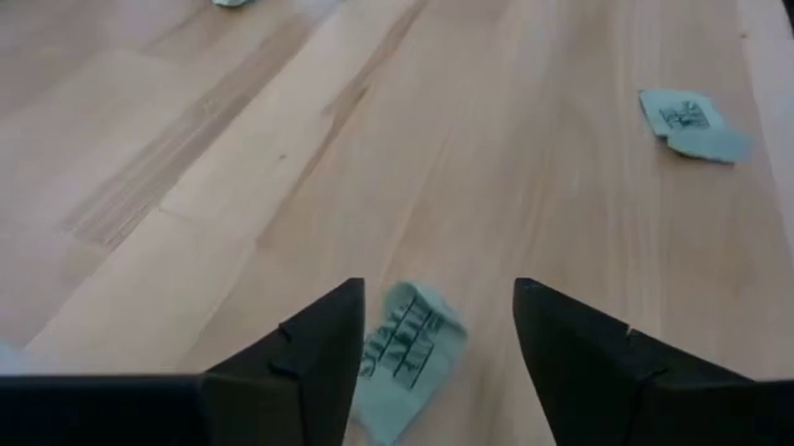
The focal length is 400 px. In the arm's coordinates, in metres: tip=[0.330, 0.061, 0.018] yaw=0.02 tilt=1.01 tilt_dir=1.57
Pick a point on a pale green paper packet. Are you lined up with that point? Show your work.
Pale green paper packet: pixel (414, 346)
Spot straight below the gripper: (431, 325)
Offset right in the image ≈ -0.005 m
Offset up in the image ≈ -0.007 m
Image right, in the arm's axes = (cos(yaw), sin(yaw)) = (cos(0.02), sin(0.02)) = (1.000, 0.020)
Image up, in the arm's axes = (-sin(yaw), cos(yaw)) = (-0.020, 1.000)
Move = offset right * image right + offset up * image up = -0.005 * (1.000, 0.020) + (-0.007) * (-0.020, 1.000) = (-0.005, -0.007) m
Goal = tip + move = (0.330, 0.061) + (-0.005, -0.007) = (0.325, 0.054) m
Length of the move = sqrt((-0.005)^2 + (-0.007)^2) = 0.009 m
Lined up (within 0.02 m)? 0.009 < 0.02, so yes
